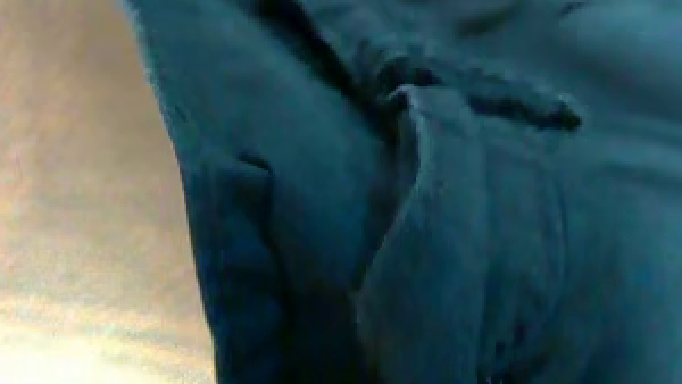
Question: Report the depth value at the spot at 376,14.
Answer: Roughly 27.5 centimeters from the viewpoint.

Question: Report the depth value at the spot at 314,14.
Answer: Roughly 27.1 centimeters from the viewpoint.

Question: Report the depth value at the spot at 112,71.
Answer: Roughly 26.2 centimeters from the viewpoint.

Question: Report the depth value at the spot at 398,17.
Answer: Roughly 28.4 centimeters from the viewpoint.

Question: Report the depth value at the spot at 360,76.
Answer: Roughly 26.5 centimeters from the viewpoint.

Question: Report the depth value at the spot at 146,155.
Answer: Roughly 26.0 centimeters from the viewpoint.

